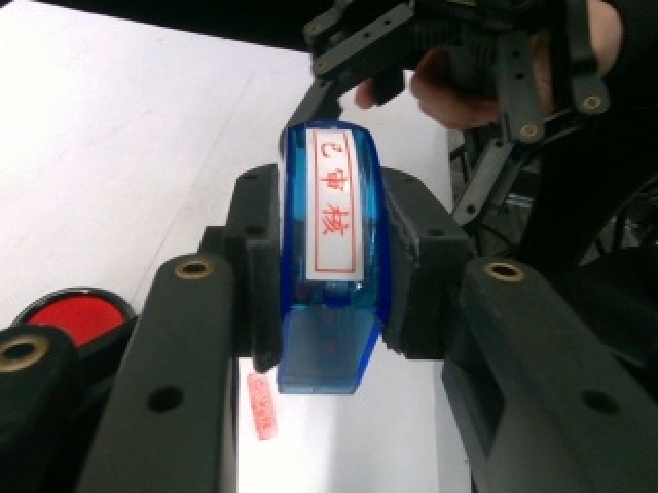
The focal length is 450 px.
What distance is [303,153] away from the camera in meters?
0.105

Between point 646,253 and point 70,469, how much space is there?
0.399m

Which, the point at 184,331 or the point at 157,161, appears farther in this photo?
the point at 157,161

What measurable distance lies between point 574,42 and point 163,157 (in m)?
0.284

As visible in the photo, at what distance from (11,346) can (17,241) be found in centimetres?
26.7

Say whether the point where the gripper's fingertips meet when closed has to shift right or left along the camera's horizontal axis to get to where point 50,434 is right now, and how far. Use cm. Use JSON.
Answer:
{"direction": "left", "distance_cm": 3.0}

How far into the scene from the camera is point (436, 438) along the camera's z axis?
0.236 meters

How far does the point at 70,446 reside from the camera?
0.189 ft

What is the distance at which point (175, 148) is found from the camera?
13.99 inches

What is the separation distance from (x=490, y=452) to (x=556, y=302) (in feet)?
0.083

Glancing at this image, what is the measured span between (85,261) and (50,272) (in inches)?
0.82

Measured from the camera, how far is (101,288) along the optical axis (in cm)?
26.1

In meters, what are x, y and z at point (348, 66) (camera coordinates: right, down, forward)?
(0.008, -0.078, 0.195)

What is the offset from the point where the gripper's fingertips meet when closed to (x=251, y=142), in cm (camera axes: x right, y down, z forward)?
(-6.2, -8.4, 26.8)

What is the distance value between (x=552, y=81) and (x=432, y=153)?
226 millimetres

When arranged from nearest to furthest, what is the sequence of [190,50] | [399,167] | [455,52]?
[455,52] < [399,167] < [190,50]

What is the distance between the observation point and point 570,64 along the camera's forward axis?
0.556 ft

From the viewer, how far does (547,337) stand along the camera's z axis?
2.54 inches

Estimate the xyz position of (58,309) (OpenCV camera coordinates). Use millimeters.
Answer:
(-149, 34, 233)

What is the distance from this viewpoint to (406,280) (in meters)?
0.089

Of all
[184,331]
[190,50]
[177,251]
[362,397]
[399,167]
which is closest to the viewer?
[184,331]

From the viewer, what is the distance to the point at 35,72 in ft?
1.306

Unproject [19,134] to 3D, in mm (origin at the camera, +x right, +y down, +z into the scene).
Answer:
(-250, -91, 339)

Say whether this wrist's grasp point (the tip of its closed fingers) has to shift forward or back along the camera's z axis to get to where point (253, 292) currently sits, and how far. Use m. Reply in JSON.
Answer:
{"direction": "back", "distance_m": 0.022}

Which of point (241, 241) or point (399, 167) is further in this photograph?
point (399, 167)

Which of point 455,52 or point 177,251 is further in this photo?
point 177,251

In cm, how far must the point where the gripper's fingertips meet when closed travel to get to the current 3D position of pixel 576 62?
12.9
